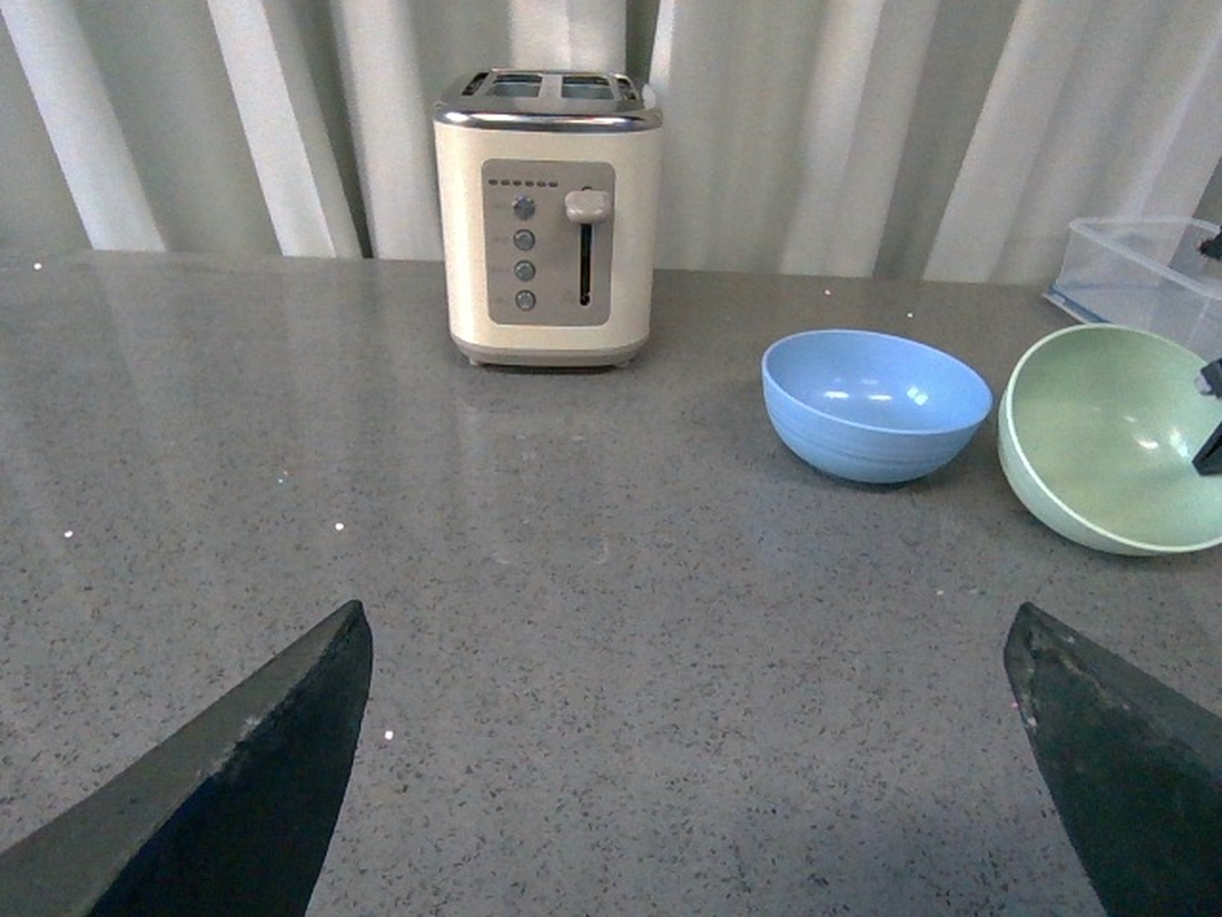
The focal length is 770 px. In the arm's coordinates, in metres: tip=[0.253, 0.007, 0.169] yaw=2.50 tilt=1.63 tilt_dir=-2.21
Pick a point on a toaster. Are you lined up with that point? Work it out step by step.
Toaster: at (548, 153)
Spot straight below the gripper: below the picture
Gap right in the picture ≈ -0.047 m
Gap up in the picture ≈ 0.437 m
Picture right, in the arm's axes = (cos(yaw), sin(yaw)) = (cos(2.50), sin(2.50)) = (-0.801, 0.598)
Picture up, in the arm's axes = (-sin(yaw), cos(yaw)) = (-0.598, -0.801)
Move = gap right × picture right + gap up × picture up = -0.047 × (-0.801, 0.598) + 0.437 × (-0.598, -0.801) = (-0.224, -0.378) m
Goal = tip + move = (0.253, 0.007) + (-0.224, -0.378) = (0.029, -0.371) m
Length of the move = √((-0.224)² + (-0.378)²) = 0.439 m
Lined up (within 0.02 m)? 0.439 ≥ 0.02, so no
